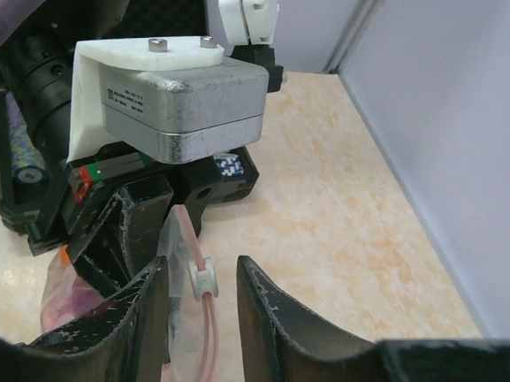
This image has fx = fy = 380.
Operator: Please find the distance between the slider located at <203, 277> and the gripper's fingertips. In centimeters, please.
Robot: 1.2 cm
